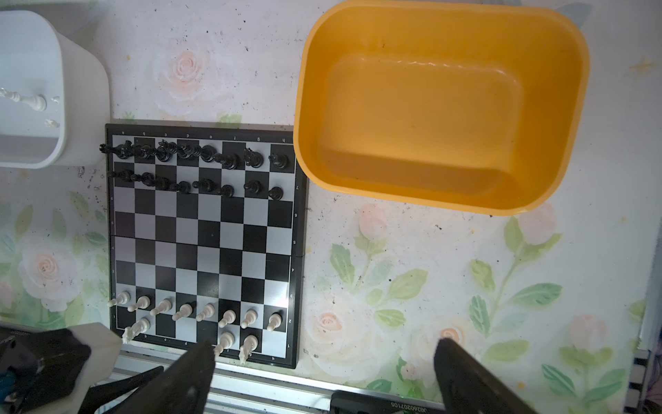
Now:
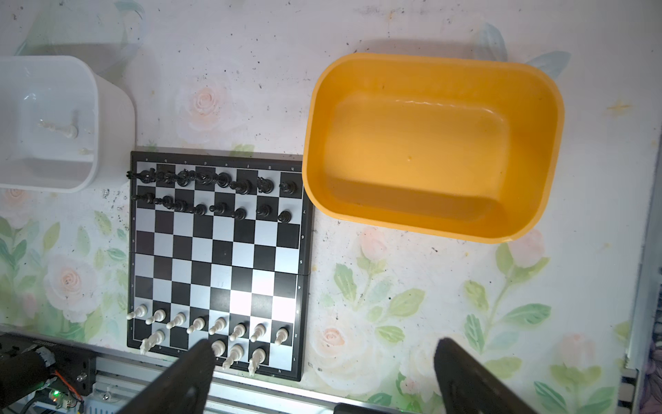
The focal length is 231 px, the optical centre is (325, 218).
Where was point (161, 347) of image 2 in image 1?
[146, 336]
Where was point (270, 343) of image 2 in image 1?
[262, 329]
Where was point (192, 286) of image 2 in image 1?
[178, 270]
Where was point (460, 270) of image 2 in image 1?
[466, 249]
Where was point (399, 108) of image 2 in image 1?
[401, 71]
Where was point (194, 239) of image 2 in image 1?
[178, 220]
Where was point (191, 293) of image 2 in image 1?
[177, 278]
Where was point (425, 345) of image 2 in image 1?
[427, 329]
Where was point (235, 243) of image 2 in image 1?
[222, 223]
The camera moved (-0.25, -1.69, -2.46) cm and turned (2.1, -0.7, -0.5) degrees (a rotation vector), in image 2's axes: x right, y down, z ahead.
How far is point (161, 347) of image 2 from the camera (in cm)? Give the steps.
Same point in image 1: (146, 336)
Lens distortion: small, but non-square pixels can throw off triangulation
Estimated depth ≈ 35.4 cm
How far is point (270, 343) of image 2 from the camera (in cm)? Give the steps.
Same point in image 1: (262, 329)
Lens distortion: small, but non-square pixels can throw off triangulation
Estimated depth ≈ 32.6 cm
